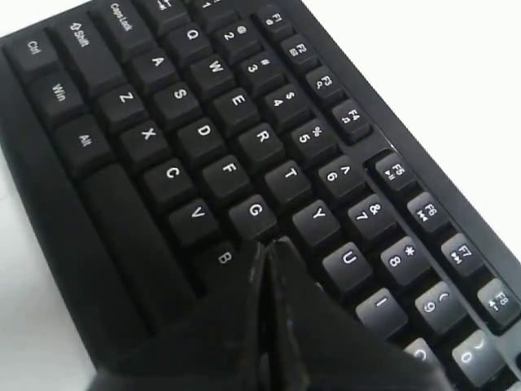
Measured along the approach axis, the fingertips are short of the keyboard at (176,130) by 5.4 cm.
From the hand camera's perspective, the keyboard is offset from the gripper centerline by 3.6 cm up.
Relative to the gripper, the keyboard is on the left.
